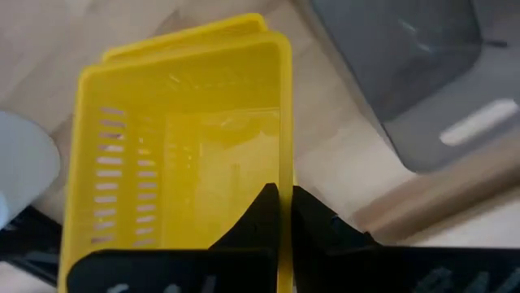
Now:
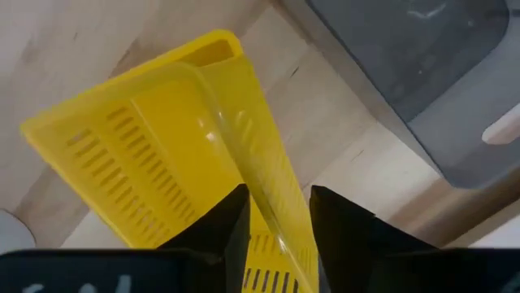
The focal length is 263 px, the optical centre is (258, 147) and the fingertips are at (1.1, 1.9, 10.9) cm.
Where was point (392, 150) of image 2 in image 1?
[371, 143]
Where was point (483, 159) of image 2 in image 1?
[436, 153]
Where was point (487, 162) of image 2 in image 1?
[439, 155]
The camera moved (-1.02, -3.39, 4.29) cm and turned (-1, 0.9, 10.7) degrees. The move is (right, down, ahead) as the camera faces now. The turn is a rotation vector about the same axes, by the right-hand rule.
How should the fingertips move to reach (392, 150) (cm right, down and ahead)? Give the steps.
In image 1: (371, 143)
Lens distortion: small
Corrected for the turn = (371, 143) rotated by (1, -0.9, -10.7) degrees = (363, 118)
Shift in y = 118 - 150 = -32 px
Pixels from centre = 118 - 147 = -29 px
Depth = (focal length * move down - pixels from centre * move ahead) / shift = (263 * (-3.39) - (-29) * 4.29) / (-32) = (-891.57 - (-124.41)) / (-32) = -767.16 / (-32) = 24.0 cm
Right of the camera ≈ 12.4 cm
Down from the camera ≈ 0.2 cm
Offset = (right, down, depth) - fingertips = (12.4, 0.2, 24.0) - (1.1, 1.9, 10.9) = (11.3, -1.7, 13.1) cm
Is that point where the fingertips would close? no
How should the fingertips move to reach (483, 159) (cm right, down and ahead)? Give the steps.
In image 1: (436, 153)
Lens distortion: small
Corrected for the turn = (436, 153) rotated by (1, -0.9, -10.7) degrees = (428, 116)
Shift in x = 428 - 483 = -55 px
Pixels from centre = 428 - 258 = 170 px
Depth = (focal length * move right - pixels from centre * move ahead) / shift = (263 * (-1.02) - 170 * 4.29) / (-55) = (-268.26 - 729.3) / (-55) = -997.56 / (-55) = 18.1 cm
Right of the camera ≈ 15.7 cm
Down from the camera ≈ 0.8 cm
Offset = (right, down, depth) - fingertips = (15.7, 0.8, 18.1) - (1.1, 1.9, 10.9) = (14.6, -1.1, 7.2) cm
Is that point where the fingertips would close? no
